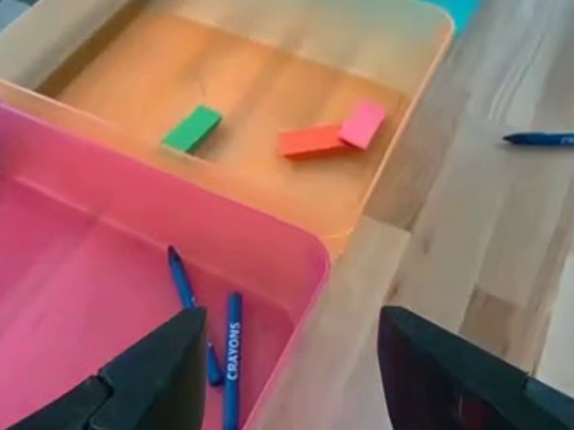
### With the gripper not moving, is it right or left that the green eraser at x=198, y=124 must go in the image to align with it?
Right.

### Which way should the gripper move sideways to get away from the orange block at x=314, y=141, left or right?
Left.

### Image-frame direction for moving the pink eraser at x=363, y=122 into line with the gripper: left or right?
Left.

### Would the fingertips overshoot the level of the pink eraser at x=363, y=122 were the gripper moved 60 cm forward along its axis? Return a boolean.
True

